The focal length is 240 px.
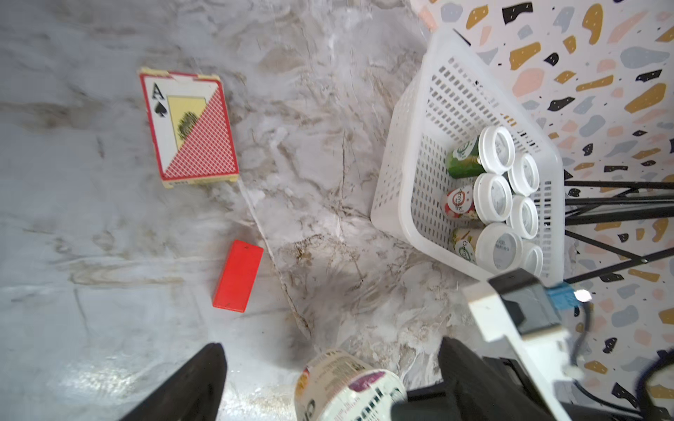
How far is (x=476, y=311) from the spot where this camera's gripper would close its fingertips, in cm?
11.2

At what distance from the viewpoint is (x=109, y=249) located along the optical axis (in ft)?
0.635

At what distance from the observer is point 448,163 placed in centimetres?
39.9

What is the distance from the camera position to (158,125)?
7.97 inches

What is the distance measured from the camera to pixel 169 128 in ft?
0.676

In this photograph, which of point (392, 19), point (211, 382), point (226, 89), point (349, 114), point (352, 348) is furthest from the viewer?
point (392, 19)

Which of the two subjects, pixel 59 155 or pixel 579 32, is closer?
pixel 59 155

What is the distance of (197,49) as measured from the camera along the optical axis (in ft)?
0.795

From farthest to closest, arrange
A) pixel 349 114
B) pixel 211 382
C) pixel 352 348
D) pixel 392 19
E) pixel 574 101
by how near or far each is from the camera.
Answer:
1. pixel 574 101
2. pixel 392 19
3. pixel 349 114
4. pixel 352 348
5. pixel 211 382

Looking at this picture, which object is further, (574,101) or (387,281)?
(574,101)

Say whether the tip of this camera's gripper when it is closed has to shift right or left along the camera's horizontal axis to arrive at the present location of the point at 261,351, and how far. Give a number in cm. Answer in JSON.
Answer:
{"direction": "left", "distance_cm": 7.4}

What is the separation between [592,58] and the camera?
1.392ft

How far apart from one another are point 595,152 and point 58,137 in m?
0.949

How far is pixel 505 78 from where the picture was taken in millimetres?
501

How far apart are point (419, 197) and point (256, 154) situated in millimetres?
247

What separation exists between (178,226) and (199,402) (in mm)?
179

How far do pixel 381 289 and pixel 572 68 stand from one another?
21.37 inches

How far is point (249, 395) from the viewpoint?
232 mm

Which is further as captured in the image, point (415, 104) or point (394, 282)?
point (394, 282)

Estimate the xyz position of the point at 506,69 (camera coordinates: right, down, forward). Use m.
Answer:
(0.355, -0.288, 0.485)

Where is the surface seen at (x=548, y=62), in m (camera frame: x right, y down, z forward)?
(0.411, -0.280, 0.451)

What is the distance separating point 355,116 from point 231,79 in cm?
16.2

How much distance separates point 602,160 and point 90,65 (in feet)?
3.159

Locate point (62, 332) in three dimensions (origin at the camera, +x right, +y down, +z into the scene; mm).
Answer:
(-202, 79, 175)

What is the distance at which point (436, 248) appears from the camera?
0.762 feet

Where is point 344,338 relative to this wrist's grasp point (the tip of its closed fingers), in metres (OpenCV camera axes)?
(0.014, 0.086, 0.194)

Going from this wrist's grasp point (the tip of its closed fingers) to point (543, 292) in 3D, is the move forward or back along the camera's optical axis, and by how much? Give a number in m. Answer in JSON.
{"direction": "forward", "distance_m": 0.056}
